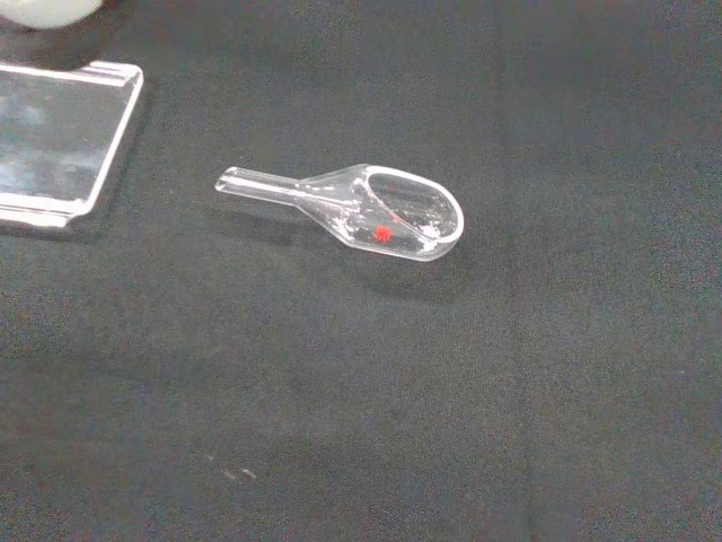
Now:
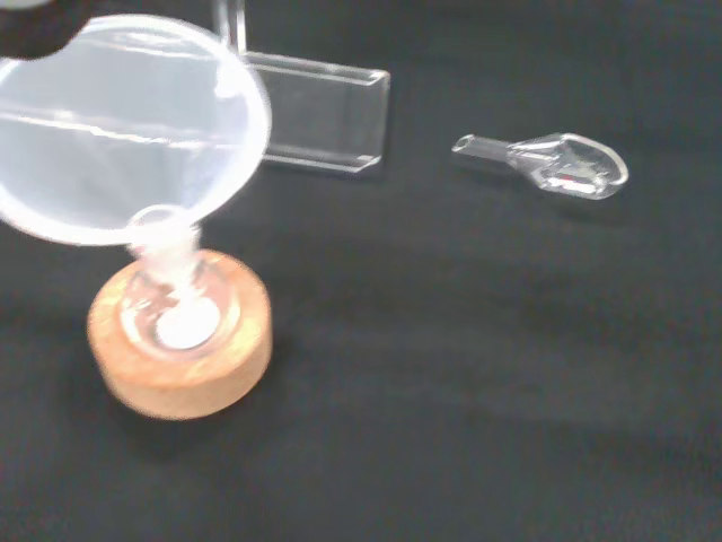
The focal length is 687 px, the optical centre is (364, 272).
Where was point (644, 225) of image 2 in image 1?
[486, 299]
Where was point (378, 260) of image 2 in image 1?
[50, 379]
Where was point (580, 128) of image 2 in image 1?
[415, 149]
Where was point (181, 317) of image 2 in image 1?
out of view
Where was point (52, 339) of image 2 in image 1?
out of view
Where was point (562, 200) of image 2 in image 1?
[374, 262]
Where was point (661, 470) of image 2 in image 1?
out of view
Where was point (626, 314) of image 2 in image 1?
[438, 456]
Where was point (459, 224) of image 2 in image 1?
[203, 308]
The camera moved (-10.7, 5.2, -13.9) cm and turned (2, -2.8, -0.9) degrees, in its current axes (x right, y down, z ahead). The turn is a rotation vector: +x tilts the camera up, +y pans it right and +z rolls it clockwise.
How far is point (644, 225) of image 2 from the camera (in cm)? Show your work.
In image 1: (486, 299)
Lens distortion: small
Without the rotation = (486, 299) rotated by (-2, 2.8, 0.9) degrees = (521, 326)
Parallax in x = 521 - 644 = -123 px
Pixels from centre = 521 - 364 = 157 px
Depth = (focal length * move right - pixels from centre * move ahead) / parallax = (687 * (-10.7) - 157 * (-13.9)) / (-123) = (-7350.9 - (-2182.3)) / (-123) = -5168.6 / (-123) = 42.0 cm
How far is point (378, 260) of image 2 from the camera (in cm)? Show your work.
In image 1: (50, 379)
Lens distortion: small
Without the rotation = (50, 379) rotated by (-2, 2.8, 0.9) degrees = (86, 397)
Parallax in x = 86 - 378 = -292 px
Pixels from centre = 86 - 364 = -278 px
Depth = (focal length * move right - pixels from centre * move ahead) / parallax = (687 * (-10.7) - (-278) * (-13.9)) / (-292) = (-7350.9 - 3864.2) / (-292) = -11215.1 / (-292) = 38.4 cm
